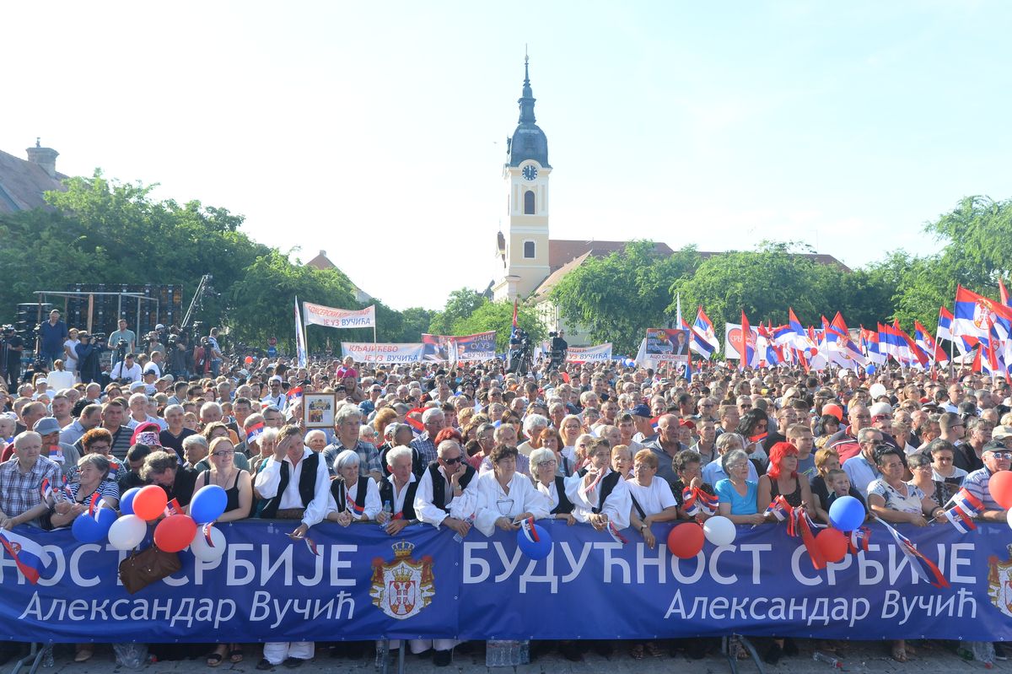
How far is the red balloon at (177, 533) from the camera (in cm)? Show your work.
Endpoints: (153, 533), (196, 533)
Real size ≈ 30.4 cm
Size in the image = 196 - 153 = 43 px
Focal length ≈ 780 px
Depth = focal length · real size / size in the image = 780 · 30.4 / 43 = 551.4 cm
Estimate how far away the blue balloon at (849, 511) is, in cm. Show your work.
Endpoints: (828, 513), (866, 513)
Real size ≈ 27.2 cm
Size in the image = 866 - 828 = 38 px
Depth = focal length · real size / size in the image = 780 · 27.2 / 38 = 558.3 cm
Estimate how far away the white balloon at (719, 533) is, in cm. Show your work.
Endpoints: (703, 531), (736, 531)
Real size ≈ 24.4 cm
Size in the image = 736 - 703 = 33 px
Depth = focal length · real size / size in the image = 780 · 24.4 / 33 = 576.7 cm
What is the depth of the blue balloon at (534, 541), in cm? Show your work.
Endpoints: (534, 523), (534, 560)
Real size ≈ 27.1 cm
Size in the image = 560 - 523 = 37 px
Depth = focal length · real size / size in the image = 780 · 27.1 / 37 = 571.3 cm
